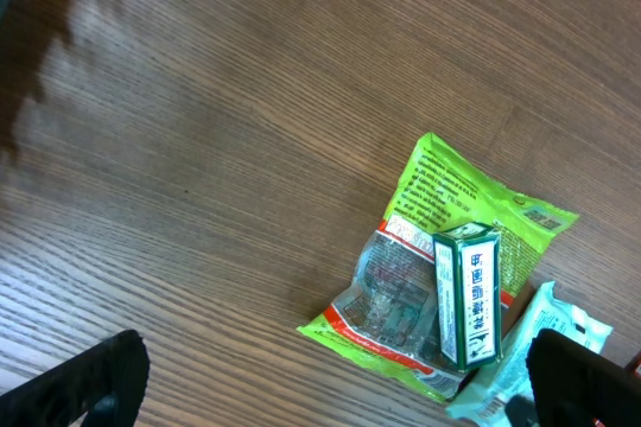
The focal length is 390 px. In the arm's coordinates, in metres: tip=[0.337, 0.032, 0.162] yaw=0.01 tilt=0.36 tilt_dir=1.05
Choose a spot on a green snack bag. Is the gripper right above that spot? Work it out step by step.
Green snack bag: at (378, 325)
Going straight down, the gripper lands at: (290, 227)
Gap right in the image: about 0.054 m
Gap up in the image: about -0.062 m
Image right, in the arm's axes = (cos(yaw), sin(yaw)) = (cos(0.01), sin(0.01)) = (1.000, 0.010)
Image up, in the arm's axes = (-sin(yaw), cos(yaw)) = (-0.010, 1.000)
Move = gap right * image right + gap up * image up = 0.054 * (1.000, 0.010) + (-0.062) * (-0.010, 1.000) = (0.055, -0.061) m
Target = tip + move = (0.337, 0.032) + (0.055, -0.061) = (0.392, -0.029) m
Distance to move = sqrt(0.055^2 + (-0.061)^2) = 0.082 m
Lined up (within 0.02 m)? 0.082 >= 0.02, so no
